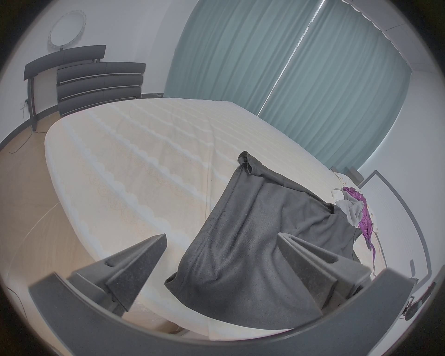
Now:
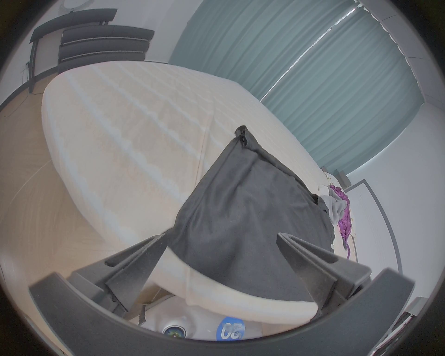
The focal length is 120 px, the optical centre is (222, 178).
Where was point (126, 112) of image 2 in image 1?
[126, 162]
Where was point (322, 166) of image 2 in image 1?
[331, 166]
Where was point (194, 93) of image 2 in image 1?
[192, 125]
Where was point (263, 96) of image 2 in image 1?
[260, 109]
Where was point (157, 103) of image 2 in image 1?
[156, 146]
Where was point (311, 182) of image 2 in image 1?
[323, 190]
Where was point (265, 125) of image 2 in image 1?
[266, 142]
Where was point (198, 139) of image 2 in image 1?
[201, 179]
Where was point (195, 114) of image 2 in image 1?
[195, 150]
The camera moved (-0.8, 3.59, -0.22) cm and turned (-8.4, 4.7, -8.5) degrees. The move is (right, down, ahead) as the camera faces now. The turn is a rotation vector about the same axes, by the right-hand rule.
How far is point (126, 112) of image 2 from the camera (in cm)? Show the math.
Same point in image 1: (126, 162)
Lens distortion: too large to triangulate
Depth by eye ≈ 15.6 cm
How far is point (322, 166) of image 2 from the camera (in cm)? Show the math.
Same point in image 1: (331, 166)
Lens distortion: too large to triangulate
Depth by eye ≈ 148.5 cm
